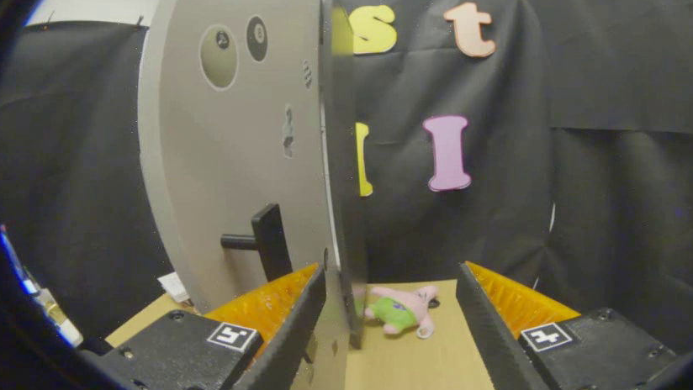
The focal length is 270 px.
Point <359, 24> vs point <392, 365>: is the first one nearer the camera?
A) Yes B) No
B) No
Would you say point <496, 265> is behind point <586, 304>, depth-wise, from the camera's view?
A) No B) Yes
B) Yes
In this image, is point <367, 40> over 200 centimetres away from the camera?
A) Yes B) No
B) No
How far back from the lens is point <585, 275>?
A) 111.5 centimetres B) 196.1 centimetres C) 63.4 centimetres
C) 63.4 centimetres
